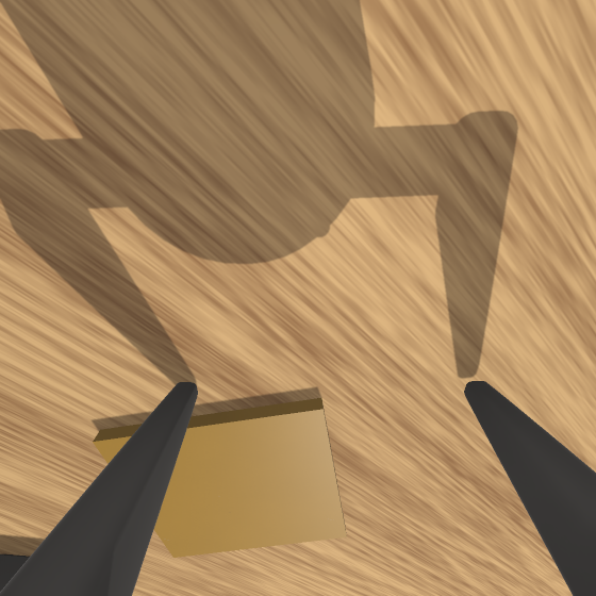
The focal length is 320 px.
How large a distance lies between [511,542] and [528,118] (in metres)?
0.187

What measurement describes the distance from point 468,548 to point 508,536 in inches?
0.76

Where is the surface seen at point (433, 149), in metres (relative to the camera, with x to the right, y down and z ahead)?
(0.031, -0.034, 0.072)

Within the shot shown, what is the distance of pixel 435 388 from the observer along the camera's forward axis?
106mm

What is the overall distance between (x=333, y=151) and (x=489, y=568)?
8.60 inches

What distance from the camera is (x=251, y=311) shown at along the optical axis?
9.0 cm

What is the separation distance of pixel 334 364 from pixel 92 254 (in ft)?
0.246

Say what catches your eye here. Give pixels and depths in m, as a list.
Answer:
- tile [247, 480]: 0.118 m

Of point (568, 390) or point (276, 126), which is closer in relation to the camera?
point (276, 126)

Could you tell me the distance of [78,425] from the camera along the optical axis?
110 mm

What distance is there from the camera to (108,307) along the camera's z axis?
8.9cm

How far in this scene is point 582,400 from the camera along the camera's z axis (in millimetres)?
110

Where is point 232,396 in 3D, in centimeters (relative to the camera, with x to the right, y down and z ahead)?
(-2.2, 3.3, 10.5)

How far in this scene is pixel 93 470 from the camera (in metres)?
0.121

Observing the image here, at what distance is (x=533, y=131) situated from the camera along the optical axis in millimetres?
71

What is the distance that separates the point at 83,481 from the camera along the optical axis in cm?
12.4
